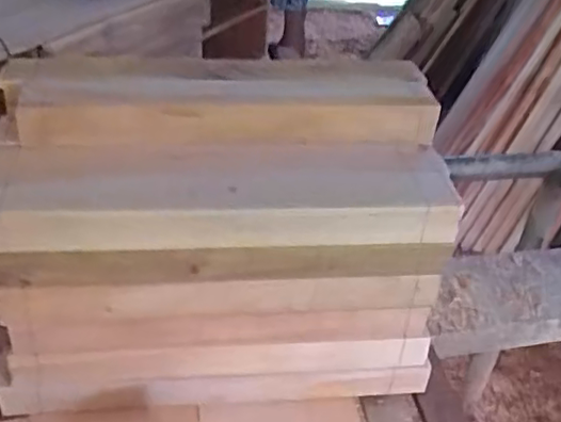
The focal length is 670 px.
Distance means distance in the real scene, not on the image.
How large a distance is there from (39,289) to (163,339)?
0.11 m

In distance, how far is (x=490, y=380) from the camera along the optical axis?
1.70 metres

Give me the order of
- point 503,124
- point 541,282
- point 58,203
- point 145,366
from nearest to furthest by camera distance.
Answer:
point 58,203
point 145,366
point 541,282
point 503,124

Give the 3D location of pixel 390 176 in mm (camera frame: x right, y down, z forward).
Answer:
(97, -30, 588)

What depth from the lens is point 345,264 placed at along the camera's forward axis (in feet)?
1.85

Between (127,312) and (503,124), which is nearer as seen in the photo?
(127,312)

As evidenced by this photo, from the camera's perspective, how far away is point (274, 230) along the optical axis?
0.53 meters

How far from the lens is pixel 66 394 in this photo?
23.97 inches

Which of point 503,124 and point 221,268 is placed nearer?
point 221,268

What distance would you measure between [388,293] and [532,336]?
1.034 ft

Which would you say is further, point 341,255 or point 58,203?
point 341,255

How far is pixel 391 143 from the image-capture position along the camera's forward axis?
0.61 meters

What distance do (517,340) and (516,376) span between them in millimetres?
1000

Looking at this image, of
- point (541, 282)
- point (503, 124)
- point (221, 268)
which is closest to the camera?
point (221, 268)

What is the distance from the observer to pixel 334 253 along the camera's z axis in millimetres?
556

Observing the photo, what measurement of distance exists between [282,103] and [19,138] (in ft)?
0.72

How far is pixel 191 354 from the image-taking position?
604 mm

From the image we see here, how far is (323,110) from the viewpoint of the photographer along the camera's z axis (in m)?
0.58

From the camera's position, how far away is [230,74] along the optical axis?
0.61 m

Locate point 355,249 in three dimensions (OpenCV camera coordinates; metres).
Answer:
(0.062, 0.032, 0.556)

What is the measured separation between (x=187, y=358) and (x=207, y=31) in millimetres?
1774

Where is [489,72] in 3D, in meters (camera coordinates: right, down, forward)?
(0.780, -0.517, 2.487)

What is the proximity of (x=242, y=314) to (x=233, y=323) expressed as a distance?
0.041 ft
